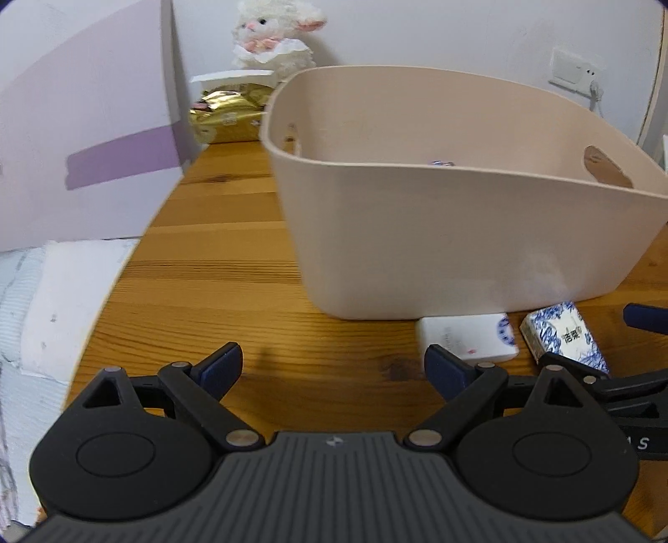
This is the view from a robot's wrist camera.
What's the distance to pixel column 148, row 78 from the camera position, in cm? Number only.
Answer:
42.7
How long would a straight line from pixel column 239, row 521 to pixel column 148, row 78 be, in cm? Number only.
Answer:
66.0
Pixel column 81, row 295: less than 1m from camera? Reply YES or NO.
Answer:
YES.
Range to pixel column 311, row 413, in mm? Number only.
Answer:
161
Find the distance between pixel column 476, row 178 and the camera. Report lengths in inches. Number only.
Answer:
4.0
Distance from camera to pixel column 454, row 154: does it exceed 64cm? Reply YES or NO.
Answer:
NO.
